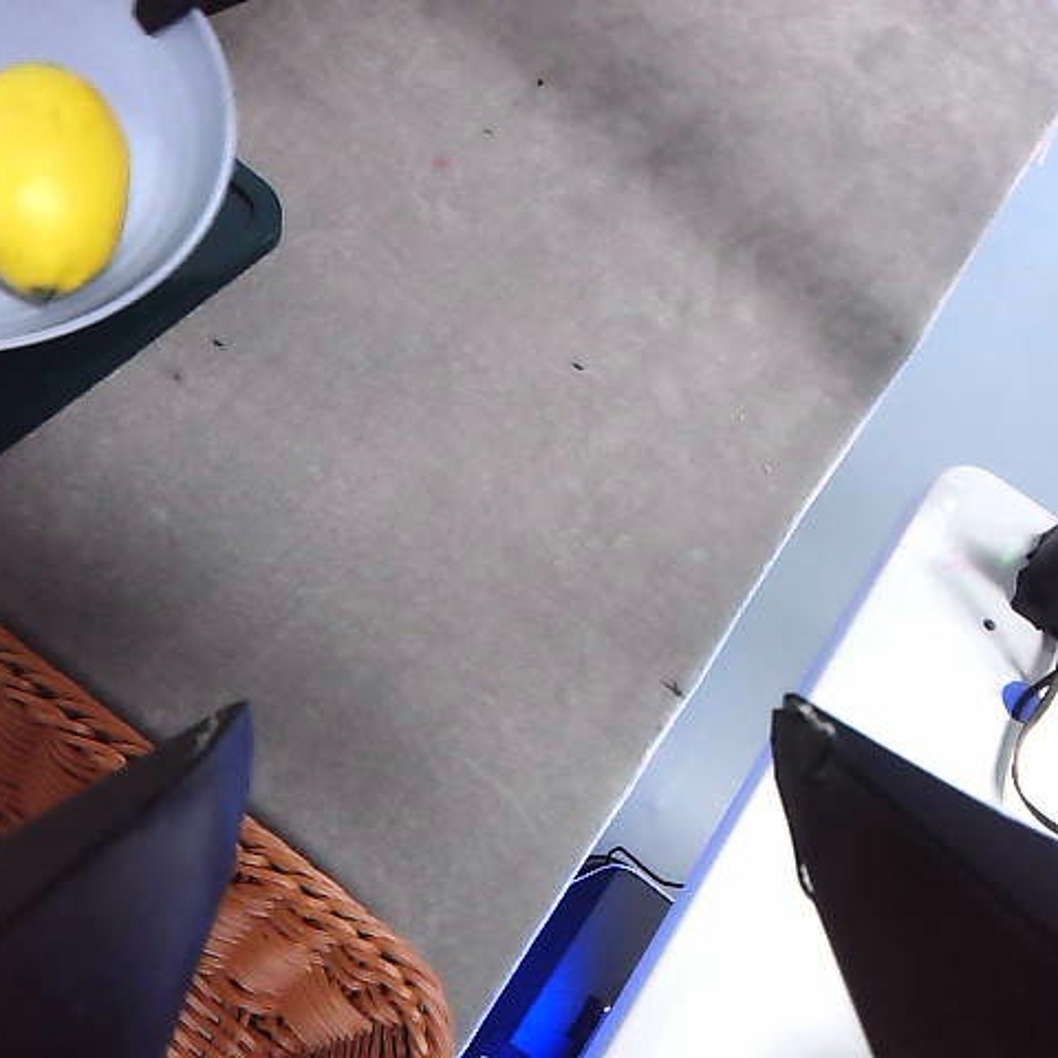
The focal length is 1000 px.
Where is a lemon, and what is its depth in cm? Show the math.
Pixel: (38, 146)
Endpoints: (31, 298), (44, 63)
Size in pixels = sqrt((44 - 31)^2 + (298 - 63)^2) = 235 px
Physical size ≈ 9.3 cm
Distance from the camera = focal length * physical size / size in pixels = 1000 * 9.3 / 235 = 39.6 cm
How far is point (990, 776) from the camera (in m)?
0.431
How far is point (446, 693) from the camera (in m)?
0.400
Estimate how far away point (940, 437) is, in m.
1.701
